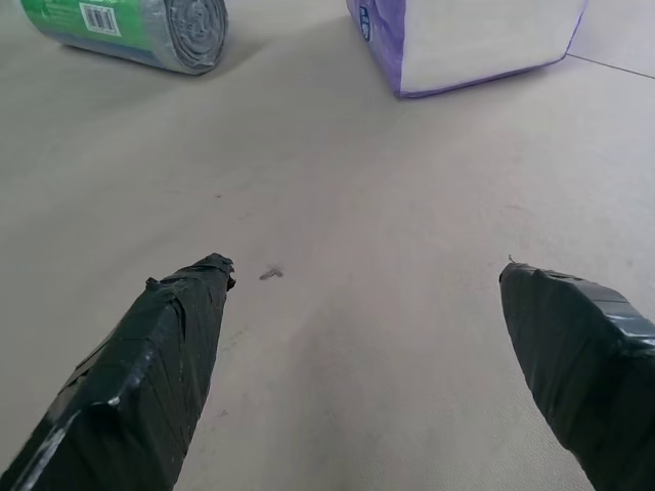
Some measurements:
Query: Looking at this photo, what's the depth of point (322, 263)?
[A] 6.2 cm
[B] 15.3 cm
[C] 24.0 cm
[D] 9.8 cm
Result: [B] 15.3 cm
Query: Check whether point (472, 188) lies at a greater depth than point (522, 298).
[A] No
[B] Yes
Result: [B] Yes
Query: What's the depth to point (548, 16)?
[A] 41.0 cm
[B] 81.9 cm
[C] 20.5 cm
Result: [C] 20.5 cm
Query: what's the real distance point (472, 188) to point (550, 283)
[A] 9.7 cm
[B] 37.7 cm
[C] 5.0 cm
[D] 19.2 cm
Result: [A] 9.7 cm
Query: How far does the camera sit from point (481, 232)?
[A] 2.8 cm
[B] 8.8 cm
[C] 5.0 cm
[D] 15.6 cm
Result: [D] 15.6 cm
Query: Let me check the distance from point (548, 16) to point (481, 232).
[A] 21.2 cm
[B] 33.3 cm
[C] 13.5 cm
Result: [C] 13.5 cm
